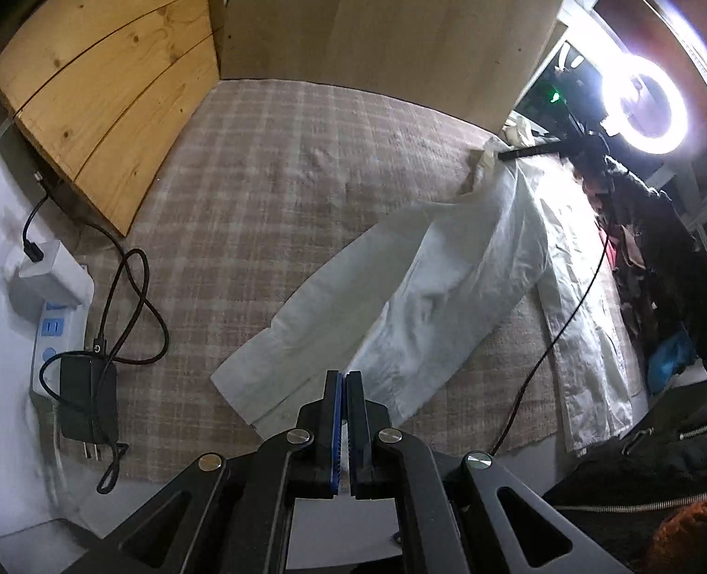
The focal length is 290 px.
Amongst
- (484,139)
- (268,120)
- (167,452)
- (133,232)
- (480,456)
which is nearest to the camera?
(480,456)

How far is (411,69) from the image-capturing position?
1.267 ft

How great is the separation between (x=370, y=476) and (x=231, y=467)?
0.038 metres

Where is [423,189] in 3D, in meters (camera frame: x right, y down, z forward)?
(0.084, -0.118, 0.325)

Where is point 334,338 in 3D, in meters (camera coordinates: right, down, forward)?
(-0.015, 0.040, 0.221)

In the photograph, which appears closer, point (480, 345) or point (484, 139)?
point (480, 345)

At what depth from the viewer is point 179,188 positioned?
0.251 m

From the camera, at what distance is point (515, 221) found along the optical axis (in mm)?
289

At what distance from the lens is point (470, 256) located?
0.851 ft

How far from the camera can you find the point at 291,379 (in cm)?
20.1

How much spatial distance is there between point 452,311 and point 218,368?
202 millimetres

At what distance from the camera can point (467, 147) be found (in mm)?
407

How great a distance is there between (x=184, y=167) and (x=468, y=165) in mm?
389

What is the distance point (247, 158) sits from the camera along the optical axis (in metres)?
0.286

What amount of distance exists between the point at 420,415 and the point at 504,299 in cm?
14.7

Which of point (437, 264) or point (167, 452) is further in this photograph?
point (437, 264)

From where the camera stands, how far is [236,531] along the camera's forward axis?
3.7cm

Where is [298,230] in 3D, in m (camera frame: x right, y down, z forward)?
(-0.051, -0.053, 0.260)

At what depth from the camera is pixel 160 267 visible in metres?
0.213

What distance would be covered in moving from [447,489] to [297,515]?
17.3 cm

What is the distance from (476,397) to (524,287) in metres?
0.133

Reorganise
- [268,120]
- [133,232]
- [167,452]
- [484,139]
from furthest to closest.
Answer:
[484,139] > [268,120] > [133,232] > [167,452]

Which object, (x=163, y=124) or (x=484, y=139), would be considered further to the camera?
(x=484, y=139)
